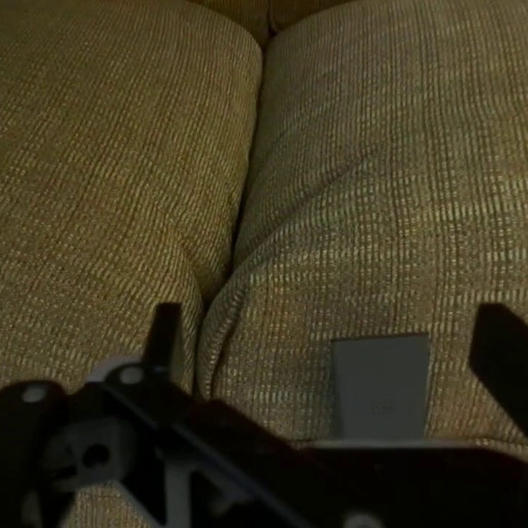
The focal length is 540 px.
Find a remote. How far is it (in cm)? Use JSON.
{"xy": [383, 386], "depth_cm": 27.6}
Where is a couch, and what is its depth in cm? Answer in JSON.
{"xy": [28, 221], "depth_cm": 31.7}
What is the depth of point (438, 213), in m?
0.309
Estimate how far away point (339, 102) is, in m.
0.395
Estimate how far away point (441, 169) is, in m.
0.323
